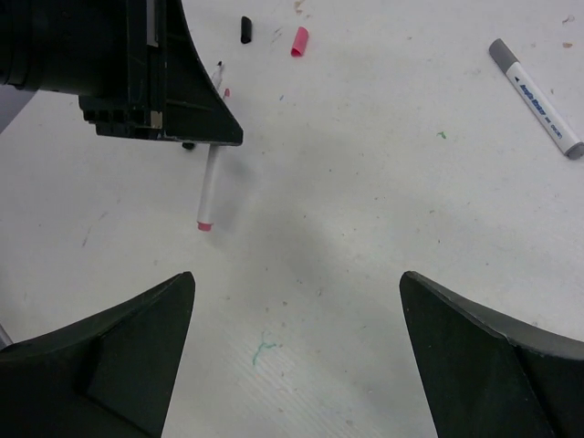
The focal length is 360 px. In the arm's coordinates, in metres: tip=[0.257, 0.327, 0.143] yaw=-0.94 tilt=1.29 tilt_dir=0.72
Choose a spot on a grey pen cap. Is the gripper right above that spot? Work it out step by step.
Grey pen cap: pixel (504, 57)
Where the gripper would land: (351, 315)
Error right in the image: about 0.143 m
Error up in the image: about 0.205 m
Image right, in the arm's axes = (cos(yaw), sin(yaw)) = (cos(-0.94), sin(-0.94)) = (0.590, -0.808)
Image up, in the arm's axes = (-sin(yaw), cos(yaw)) = (0.808, 0.590)
Move = error right * image right + error up * image up = 0.143 * (0.590, -0.808) + 0.205 * (0.808, 0.590) = (0.250, 0.005) m
Goal = tip + move = (0.257, 0.327) + (0.250, 0.005) = (0.507, 0.332) m
Distance to move = sqrt(0.250^2 + 0.005^2) = 0.250 m
Lined up (within 0.02 m)? 0.250 >= 0.02, so no
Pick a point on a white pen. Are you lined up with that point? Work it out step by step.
White pen: pixel (568, 141)
Where the gripper would land: (351, 315)
Error right in the image: about 0.168 m
Error up in the image: about 0.115 m
Image right, in the arm's axes = (cos(yaw), sin(yaw)) = (cos(-0.94), sin(-0.94)) = (0.590, -0.808)
Image up, in the arm's axes = (-sin(yaw), cos(yaw)) = (0.808, 0.590)
Move = error right * image right + error up * image up = 0.168 * (0.590, -0.808) + 0.115 * (0.808, 0.590) = (0.192, -0.068) m
Goal = tip + move = (0.257, 0.327) + (0.192, -0.068) = (0.449, 0.259) m
Distance to move = sqrt(0.192^2 + (-0.068)^2) = 0.204 m
Lined up (within 0.02 m)? 0.204 >= 0.02, so no
